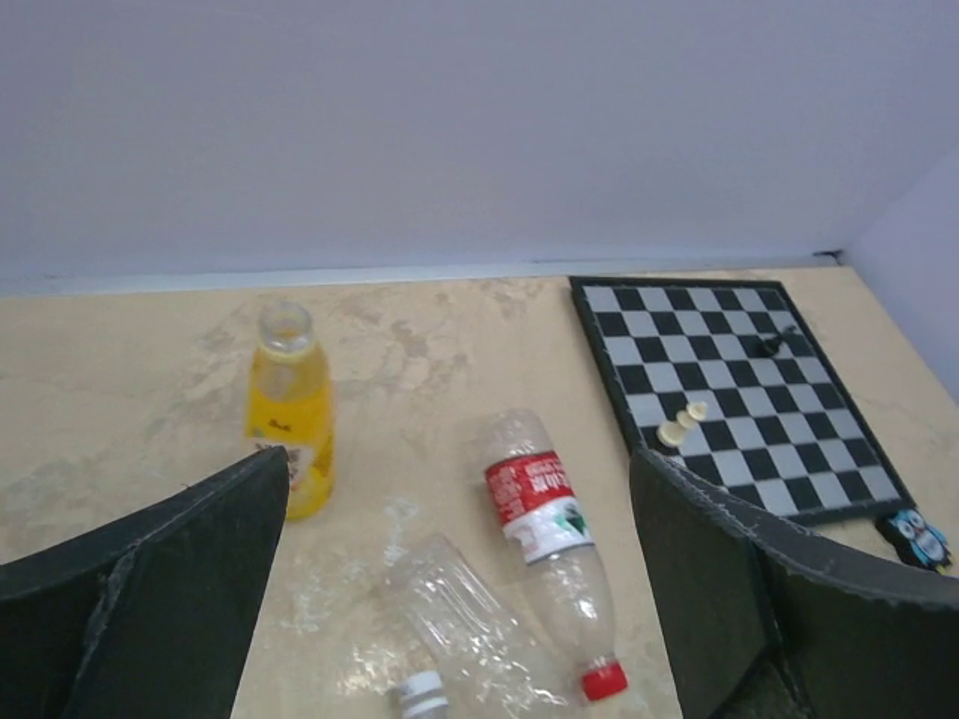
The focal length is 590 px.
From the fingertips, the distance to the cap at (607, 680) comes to 0.34 meters.
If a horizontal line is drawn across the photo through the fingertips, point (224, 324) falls above it.
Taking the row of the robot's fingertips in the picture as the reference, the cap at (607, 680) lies below it.
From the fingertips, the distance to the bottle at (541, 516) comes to 0.32 meters.
